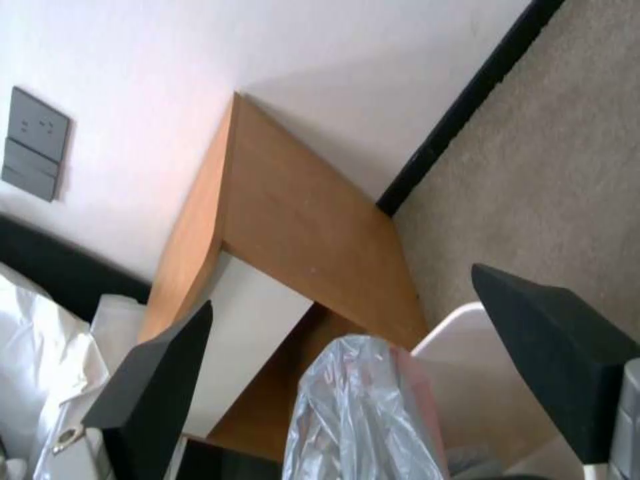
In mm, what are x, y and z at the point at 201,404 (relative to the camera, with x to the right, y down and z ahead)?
(-217, 217, 582)

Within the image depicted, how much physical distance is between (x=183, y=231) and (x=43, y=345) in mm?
362

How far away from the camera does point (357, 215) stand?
0.69m

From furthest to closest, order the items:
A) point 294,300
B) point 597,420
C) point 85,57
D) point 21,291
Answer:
point 21,291
point 85,57
point 294,300
point 597,420

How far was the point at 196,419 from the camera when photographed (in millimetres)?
607

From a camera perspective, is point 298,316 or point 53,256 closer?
point 298,316

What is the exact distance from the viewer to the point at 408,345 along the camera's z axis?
55.5 centimetres

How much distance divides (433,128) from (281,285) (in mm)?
470

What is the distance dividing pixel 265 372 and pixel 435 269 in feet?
1.48

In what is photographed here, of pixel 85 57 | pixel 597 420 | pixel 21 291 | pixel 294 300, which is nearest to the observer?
pixel 597 420

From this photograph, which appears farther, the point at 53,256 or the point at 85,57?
the point at 53,256

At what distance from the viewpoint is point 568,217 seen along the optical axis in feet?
1.63

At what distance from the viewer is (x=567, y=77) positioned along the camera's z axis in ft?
1.84

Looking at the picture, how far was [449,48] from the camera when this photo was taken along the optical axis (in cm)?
62.4

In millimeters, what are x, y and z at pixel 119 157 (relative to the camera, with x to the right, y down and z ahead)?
(-415, -136, 659)

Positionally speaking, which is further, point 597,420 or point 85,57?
point 85,57

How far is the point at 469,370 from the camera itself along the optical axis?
34.2cm

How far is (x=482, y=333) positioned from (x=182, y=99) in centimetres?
58.9

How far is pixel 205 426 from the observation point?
62.5cm

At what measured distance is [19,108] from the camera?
1.922ft

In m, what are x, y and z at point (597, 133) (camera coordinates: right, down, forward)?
(0.435, -0.133, 0.499)

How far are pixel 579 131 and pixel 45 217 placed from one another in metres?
1.06

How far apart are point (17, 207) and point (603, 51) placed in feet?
3.76
